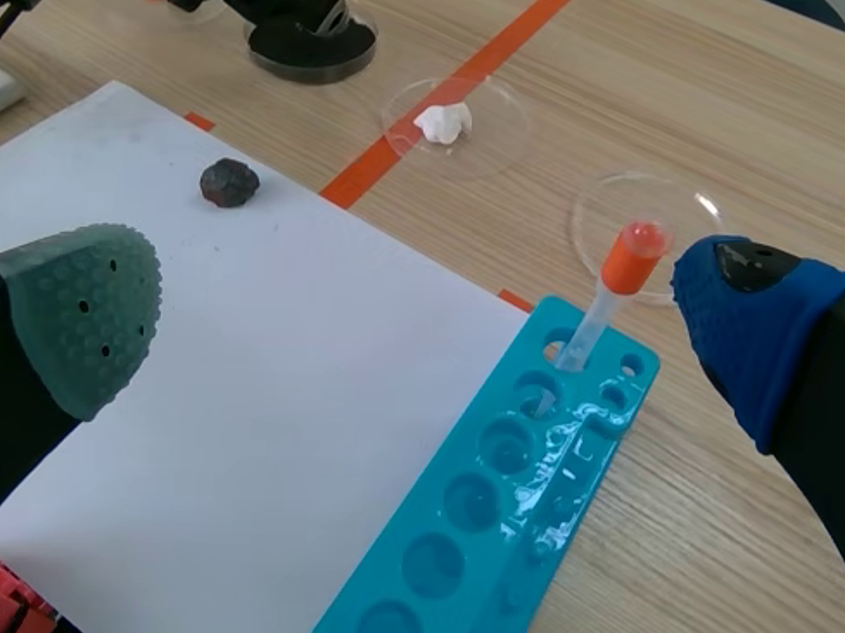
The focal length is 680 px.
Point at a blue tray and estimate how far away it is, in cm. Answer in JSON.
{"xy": [489, 524], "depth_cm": 20.8}
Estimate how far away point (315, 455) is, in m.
0.28
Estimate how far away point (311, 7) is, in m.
0.40
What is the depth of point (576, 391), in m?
0.24
